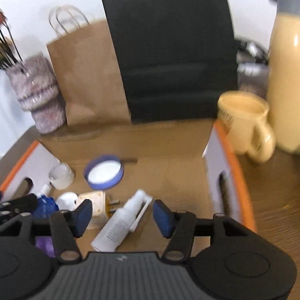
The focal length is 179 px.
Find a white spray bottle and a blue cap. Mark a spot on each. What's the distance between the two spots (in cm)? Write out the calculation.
White spray bottle: at (120, 224), depth ≈ 20.0 cm
Blue cap: at (46, 207), depth ≈ 23.1 cm
Difference in the image plane ≈ 10.7 cm
Depth difference = 23.1 - 20.0 = 3.1 cm
Distance = √(difference in the image plane² + depth difference²) = √(10.7² + 3.1²) = 11.1 cm
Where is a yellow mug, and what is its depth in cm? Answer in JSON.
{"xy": [245, 125], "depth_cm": 22.9}
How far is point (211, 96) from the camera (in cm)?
33.2
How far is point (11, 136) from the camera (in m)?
0.748
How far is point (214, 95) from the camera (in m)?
0.328
